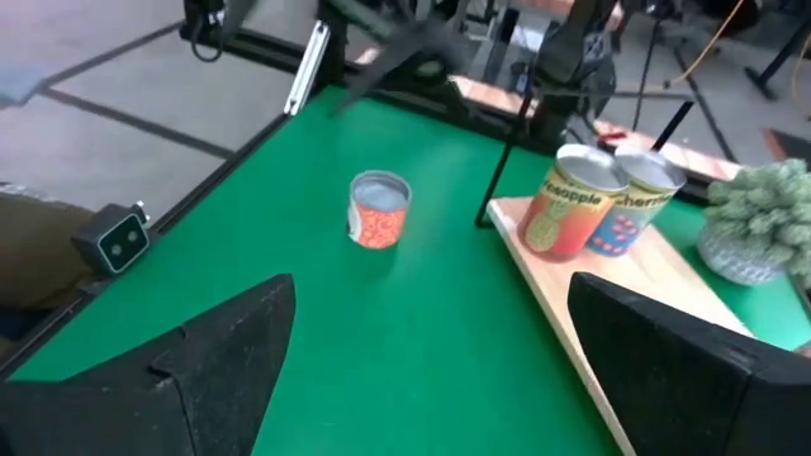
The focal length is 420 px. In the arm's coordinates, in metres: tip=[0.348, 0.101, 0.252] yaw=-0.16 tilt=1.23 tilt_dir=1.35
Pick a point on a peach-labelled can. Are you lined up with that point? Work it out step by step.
Peach-labelled can: pixel (378, 188)
Where the gripper would land if it went straight down: below the image
Offset right in the image ≈ -0.009 m
Offset up in the image ≈ 0.290 m
Image right, in the arm's axes = (cos(yaw), sin(yaw)) = (cos(-0.16), sin(-0.16)) = (0.987, -0.159)
Image up, in the arm's axes = (-sin(yaw), cos(yaw)) = (0.159, 0.987)
Move = offset right * image right + offset up * image up = -0.009 * (0.987, -0.159) + 0.290 * (0.159, 0.987) = (0.037, 0.288) m
New position = tip + move = (0.348, 0.101) + (0.037, 0.288) = (0.385, 0.389) m
Length of the move = sqrt(0.037^2 + 0.288^2) = 0.290 m
Lined up (within 0.02 m)? 0.290 >= 0.02, so no
